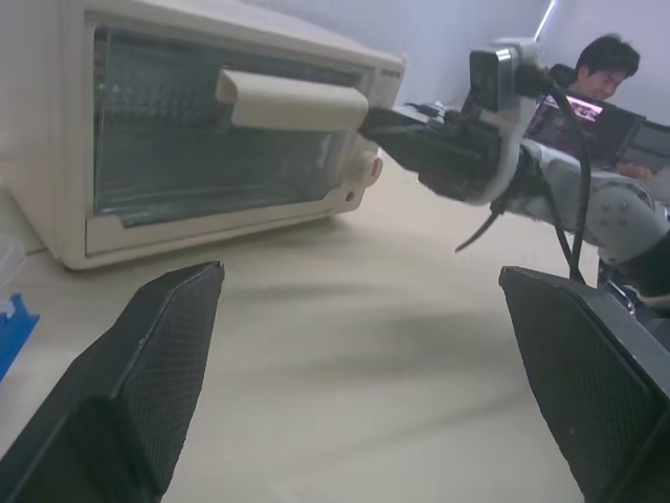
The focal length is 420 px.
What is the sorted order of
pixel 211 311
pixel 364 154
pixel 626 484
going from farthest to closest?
pixel 364 154 > pixel 211 311 > pixel 626 484

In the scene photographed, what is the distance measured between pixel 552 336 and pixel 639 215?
300mm

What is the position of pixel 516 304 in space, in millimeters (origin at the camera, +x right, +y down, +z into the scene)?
(41, 12, 94)

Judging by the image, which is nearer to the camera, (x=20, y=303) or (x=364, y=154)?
(x=20, y=303)

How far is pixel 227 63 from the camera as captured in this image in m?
0.284

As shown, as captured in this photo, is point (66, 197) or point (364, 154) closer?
point (66, 197)

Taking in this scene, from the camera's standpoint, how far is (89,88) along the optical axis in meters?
0.224

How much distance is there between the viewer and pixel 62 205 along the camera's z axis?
25.7 centimetres

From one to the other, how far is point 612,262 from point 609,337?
32.8 centimetres

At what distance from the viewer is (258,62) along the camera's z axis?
299mm

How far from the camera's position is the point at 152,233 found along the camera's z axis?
30.2cm

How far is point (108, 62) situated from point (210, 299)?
20.3 centimetres

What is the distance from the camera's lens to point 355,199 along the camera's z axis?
1.493 feet

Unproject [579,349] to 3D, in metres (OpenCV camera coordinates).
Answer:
(0.042, 0.017, 0.070)

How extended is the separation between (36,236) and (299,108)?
0.219m

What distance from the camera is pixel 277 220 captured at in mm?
389

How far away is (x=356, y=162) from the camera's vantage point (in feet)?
1.398

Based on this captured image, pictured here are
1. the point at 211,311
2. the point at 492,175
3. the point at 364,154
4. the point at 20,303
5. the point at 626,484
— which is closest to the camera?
the point at 626,484

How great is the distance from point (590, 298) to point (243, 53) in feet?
0.929

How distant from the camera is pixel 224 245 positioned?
0.365 metres

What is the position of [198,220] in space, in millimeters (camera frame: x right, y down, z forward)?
(-108, -26, 327)

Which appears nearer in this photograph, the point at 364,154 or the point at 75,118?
the point at 75,118

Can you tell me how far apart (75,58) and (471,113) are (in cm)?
24.8
